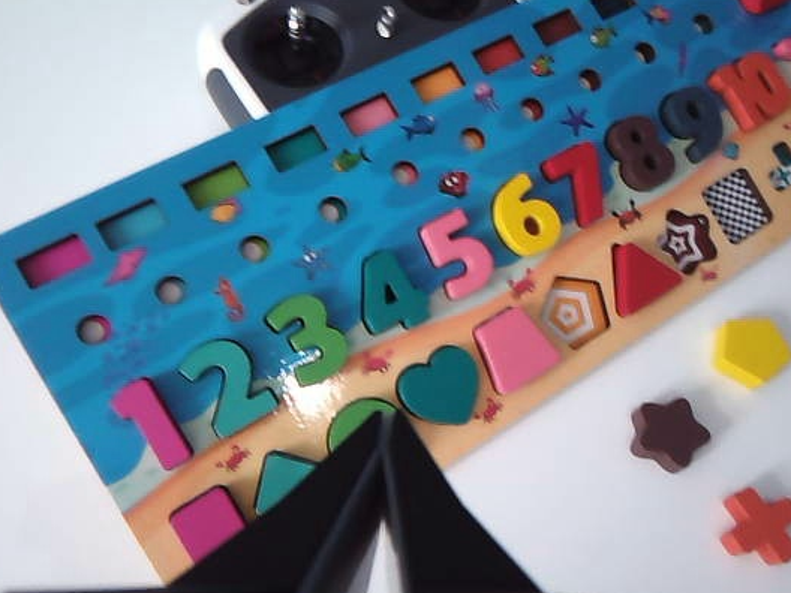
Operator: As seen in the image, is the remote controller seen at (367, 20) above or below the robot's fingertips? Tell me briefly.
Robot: The remote controller seen at (367, 20) appears above the robot's fingertips in the image.
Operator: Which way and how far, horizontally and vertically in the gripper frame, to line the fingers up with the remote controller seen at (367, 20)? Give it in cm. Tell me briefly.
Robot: Move 3 centimeters to the left and 6 centimeters up.
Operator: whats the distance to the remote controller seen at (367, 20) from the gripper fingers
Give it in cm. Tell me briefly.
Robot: Approximately 28 centimeters.
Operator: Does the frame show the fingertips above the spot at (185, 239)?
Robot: No.
